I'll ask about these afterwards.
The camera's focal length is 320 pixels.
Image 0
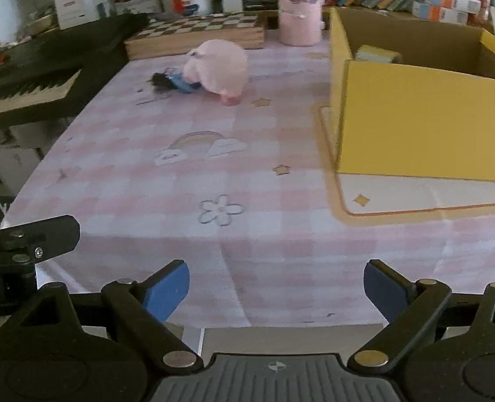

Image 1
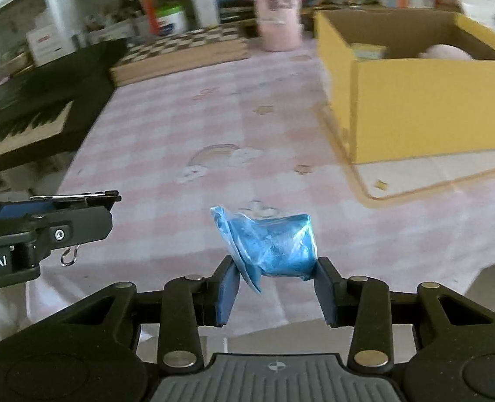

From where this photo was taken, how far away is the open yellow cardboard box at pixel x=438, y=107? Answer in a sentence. The open yellow cardboard box at pixel x=438, y=107 has a depth from the camera of 10.8 inches.
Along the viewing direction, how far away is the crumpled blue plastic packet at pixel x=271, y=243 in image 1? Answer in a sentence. Measured from the camera, the crumpled blue plastic packet at pixel x=271, y=243 in image 1 is 5.3 inches away.
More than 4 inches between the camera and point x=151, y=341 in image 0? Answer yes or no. No.
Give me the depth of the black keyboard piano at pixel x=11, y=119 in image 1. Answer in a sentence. The z-distance from the camera to the black keyboard piano at pixel x=11, y=119 in image 1 is 23.9 inches.
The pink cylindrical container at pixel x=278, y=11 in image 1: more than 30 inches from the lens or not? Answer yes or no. No.
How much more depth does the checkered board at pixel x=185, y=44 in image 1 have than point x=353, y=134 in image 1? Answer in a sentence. Depth-wise, the checkered board at pixel x=185, y=44 in image 1 exceeds point x=353, y=134 in image 1 by 11.5 inches.
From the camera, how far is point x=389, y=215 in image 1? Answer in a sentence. The scene depth at point x=389, y=215 in image 1 is 11.1 inches.
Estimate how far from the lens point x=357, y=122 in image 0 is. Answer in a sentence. Point x=357, y=122 in image 0 sits 10.5 inches from the camera.
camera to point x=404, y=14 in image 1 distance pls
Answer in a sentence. From where the picture was taken, point x=404, y=14 in image 1 is about 15.1 inches away.
